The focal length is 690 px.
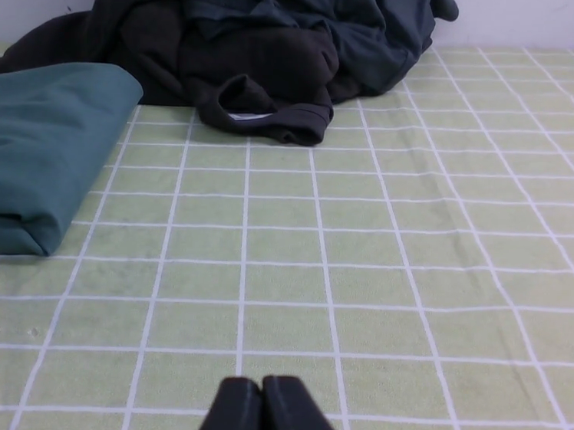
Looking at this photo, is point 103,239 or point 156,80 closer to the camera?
point 103,239

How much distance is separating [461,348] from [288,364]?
92 mm

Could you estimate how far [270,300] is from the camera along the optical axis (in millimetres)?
382

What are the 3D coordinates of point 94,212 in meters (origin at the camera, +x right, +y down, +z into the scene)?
(-0.127, -0.002, 0.450)

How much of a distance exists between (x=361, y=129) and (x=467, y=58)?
0.869 ft

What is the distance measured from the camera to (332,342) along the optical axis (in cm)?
35.7

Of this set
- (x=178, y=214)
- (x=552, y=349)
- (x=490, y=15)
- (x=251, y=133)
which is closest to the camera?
(x=552, y=349)

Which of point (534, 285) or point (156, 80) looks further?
point (156, 80)

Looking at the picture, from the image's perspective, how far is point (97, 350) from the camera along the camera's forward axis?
0.332 metres

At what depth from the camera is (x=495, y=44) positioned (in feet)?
2.876

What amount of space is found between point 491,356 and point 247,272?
13.9 cm

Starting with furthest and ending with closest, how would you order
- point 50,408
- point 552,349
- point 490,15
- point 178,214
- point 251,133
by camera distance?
point 490,15 > point 251,133 > point 178,214 > point 552,349 > point 50,408

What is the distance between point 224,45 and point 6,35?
0.998 feet

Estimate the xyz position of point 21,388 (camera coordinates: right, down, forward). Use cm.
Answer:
(-12.1, 7.9, 30.8)

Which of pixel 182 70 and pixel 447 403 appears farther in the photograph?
pixel 182 70

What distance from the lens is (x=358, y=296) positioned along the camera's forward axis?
39.4cm

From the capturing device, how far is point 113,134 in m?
0.510

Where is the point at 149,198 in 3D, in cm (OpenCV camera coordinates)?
(-9.4, -1.1, 47.0)

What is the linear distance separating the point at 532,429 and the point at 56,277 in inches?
10.05

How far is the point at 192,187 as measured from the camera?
491 mm

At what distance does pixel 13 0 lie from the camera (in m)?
0.744

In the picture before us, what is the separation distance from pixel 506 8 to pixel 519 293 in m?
0.544

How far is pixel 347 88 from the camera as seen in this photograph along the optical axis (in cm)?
66.4
